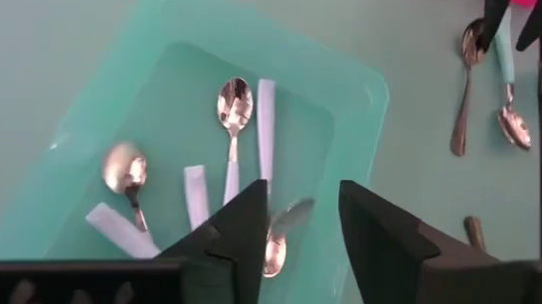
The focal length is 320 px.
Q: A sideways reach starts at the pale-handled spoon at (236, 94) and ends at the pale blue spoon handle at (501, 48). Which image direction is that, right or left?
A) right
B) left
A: A
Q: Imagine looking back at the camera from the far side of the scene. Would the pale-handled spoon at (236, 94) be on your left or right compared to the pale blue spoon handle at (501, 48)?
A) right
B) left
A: A
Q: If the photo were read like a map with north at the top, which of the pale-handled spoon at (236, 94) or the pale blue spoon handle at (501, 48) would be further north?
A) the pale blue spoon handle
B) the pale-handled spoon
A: A
